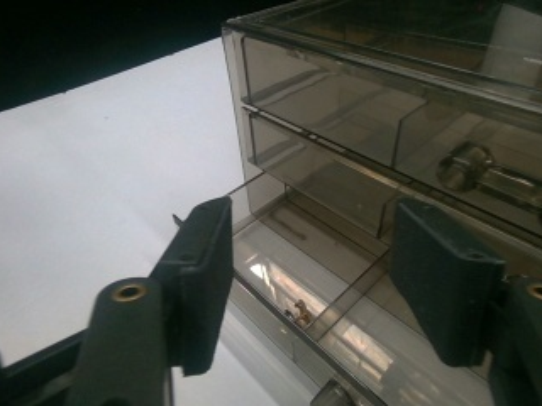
I'd like the distance from the camera to the surface at (x=29, y=105). (in cm) Just the number.
=> 34.8
Please report the distance between the lens and the surface at (x=31, y=273). (in cm) Just the number.
=> 19.2
Tell me if the surface at (x=56, y=239) is beyond 40 cm from the camera. True or false?
=> False.
Report the depth value at the surface at (x=447, y=170). (in cm) Just the number.
=> 9.8
Tell me how far into the scene the surface at (x=466, y=388) sits, measured from the camera. (in cm) Just the number.
=> 13.2
